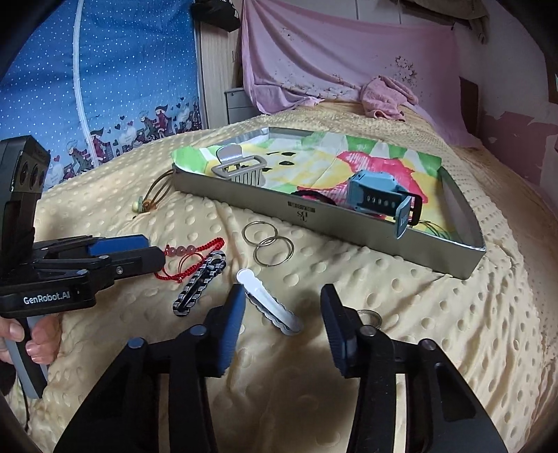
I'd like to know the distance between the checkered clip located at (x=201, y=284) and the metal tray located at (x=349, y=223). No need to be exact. 12 cm
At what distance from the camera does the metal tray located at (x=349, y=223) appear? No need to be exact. 16 cm
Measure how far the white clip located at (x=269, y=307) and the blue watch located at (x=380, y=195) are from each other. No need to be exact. 12 cm
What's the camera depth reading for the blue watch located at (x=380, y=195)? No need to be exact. 15 cm
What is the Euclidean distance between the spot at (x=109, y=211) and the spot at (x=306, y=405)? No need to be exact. 28 cm
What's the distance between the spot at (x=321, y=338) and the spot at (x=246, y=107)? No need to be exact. 152 cm
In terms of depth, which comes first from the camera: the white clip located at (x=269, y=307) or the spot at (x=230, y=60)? The white clip located at (x=269, y=307)
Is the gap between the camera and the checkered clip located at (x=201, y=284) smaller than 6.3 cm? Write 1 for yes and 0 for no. 0
